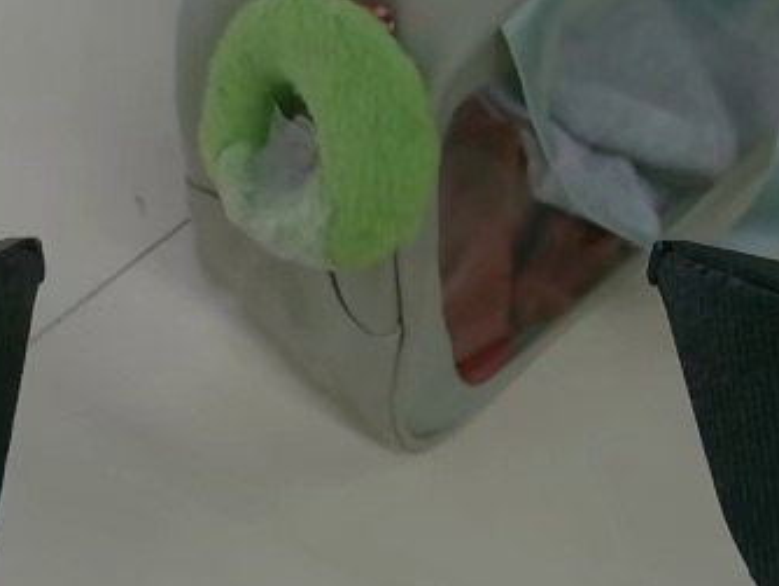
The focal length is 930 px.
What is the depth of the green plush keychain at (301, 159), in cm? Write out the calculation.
Real size ≈ 5.2 cm
Opposite edges: (250, 236), (389, 28)
Size in the image = sqrt((389 - 250)^2 + (236 - 28)^2) = 250 px
Depth = focal length * real size / size in the image = 930 * 5.2 / 250 = 19.3 cm
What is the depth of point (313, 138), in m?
0.191
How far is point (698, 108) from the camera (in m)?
0.294
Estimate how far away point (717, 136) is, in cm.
29.5
